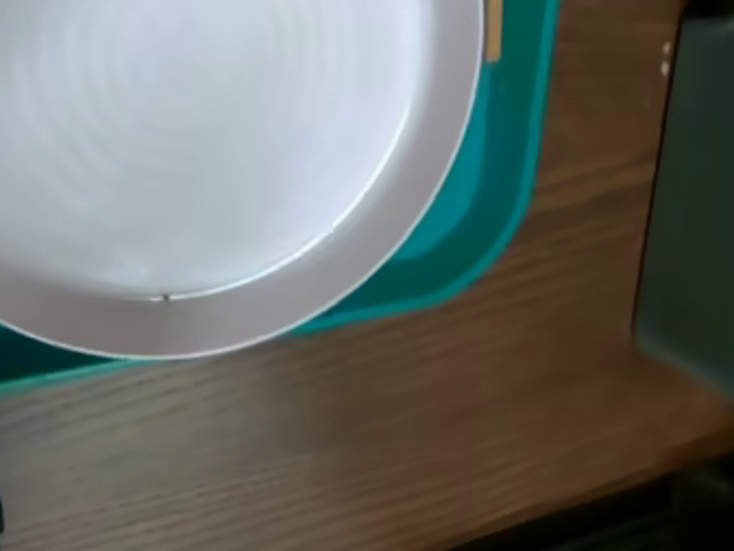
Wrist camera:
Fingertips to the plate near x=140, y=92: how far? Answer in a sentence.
I estimate 15.3 centimetres.
